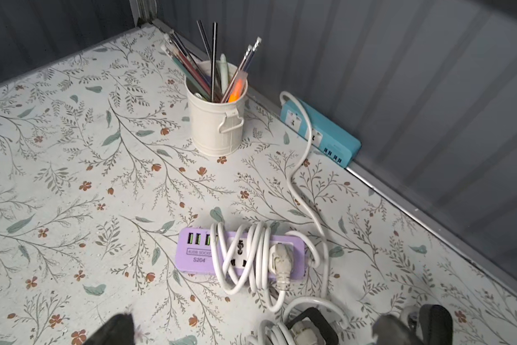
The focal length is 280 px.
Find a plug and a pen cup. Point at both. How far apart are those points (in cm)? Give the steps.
Plug: at (280, 267), depth ≈ 31.1 cm
Pen cup: at (216, 119), depth ≈ 41.0 cm
Offset in the image plane ≈ 18.9 cm
Depth offset = 41.0 − 31.1 = 9.9 cm
Total distance = √(offset in the image plane² + depth offset²) = √(18.9² + 9.9²) = 21.3 cm
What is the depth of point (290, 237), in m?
0.352
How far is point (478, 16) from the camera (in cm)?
30.1
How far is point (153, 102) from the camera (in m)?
0.537
